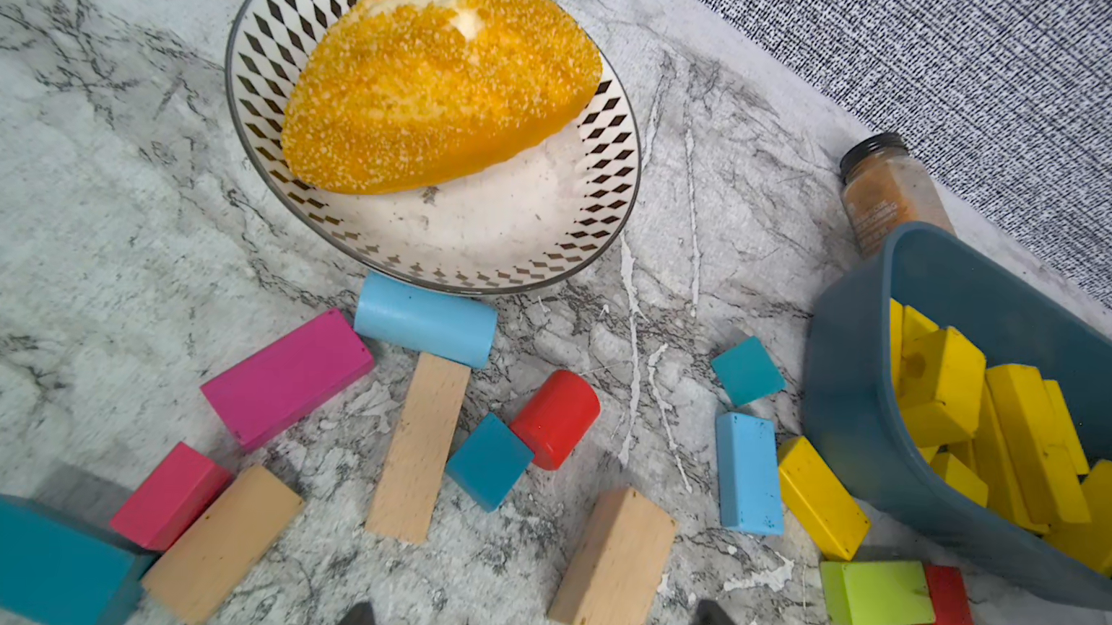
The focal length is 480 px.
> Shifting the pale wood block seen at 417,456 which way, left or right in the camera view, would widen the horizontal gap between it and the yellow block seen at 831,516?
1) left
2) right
1
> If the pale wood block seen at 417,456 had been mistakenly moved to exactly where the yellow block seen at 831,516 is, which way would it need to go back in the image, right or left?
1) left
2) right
1
